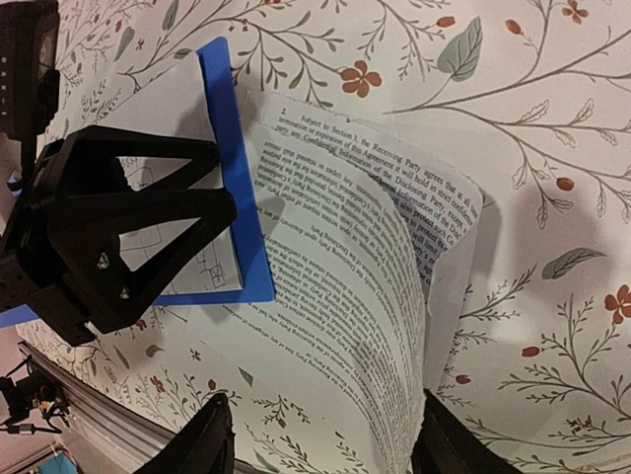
The distance from the camera to the files @ <325, 286> is 170 millimeters.
